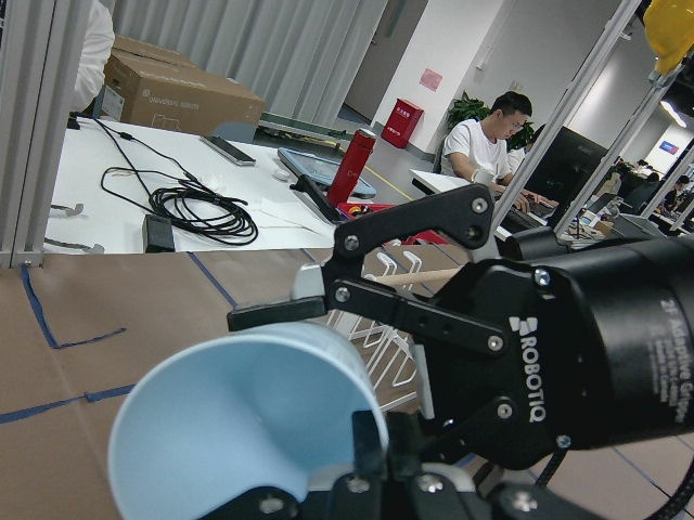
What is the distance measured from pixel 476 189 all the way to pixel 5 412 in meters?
0.458

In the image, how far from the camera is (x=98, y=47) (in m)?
1.484

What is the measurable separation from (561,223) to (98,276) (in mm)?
1708

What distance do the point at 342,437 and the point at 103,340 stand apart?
44.3 centimetres

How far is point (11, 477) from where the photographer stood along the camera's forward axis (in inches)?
15.50

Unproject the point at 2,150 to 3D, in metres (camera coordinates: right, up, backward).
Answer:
(-0.345, 0.112, -0.499)

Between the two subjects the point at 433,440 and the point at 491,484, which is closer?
the point at 433,440

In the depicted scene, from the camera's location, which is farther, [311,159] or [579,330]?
[311,159]

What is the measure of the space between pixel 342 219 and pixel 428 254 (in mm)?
257

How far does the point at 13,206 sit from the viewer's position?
1.765 ft

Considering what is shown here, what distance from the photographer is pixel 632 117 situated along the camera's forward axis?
5.622 ft

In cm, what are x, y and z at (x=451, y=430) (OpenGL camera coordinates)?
(3.7, -6.1, -18.3)

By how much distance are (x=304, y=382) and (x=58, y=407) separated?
36.6cm

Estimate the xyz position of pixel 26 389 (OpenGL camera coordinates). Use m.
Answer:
(-0.299, -0.118, -0.464)

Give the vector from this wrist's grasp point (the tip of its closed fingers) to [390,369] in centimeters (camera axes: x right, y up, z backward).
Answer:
(4.9, -10.2, -58.4)

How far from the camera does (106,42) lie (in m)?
1.520

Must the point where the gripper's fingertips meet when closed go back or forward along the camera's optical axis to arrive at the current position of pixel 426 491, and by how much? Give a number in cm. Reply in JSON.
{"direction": "back", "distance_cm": 5.0}

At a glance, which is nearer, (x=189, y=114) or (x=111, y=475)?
(x=111, y=475)

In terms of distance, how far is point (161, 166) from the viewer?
1.187 metres

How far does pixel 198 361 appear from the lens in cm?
17.3

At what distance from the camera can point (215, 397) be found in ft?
0.606

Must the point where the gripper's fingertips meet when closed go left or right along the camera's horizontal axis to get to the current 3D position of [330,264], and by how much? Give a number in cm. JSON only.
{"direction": "left", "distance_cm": 2.0}

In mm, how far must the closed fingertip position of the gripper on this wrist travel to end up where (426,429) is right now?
36

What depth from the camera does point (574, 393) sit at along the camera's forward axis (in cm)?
18.1

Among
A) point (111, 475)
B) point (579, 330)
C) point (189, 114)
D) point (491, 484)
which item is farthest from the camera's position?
point (189, 114)

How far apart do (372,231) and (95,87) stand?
5.111 feet

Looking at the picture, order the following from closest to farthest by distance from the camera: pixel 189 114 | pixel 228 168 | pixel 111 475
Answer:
pixel 111 475
pixel 228 168
pixel 189 114
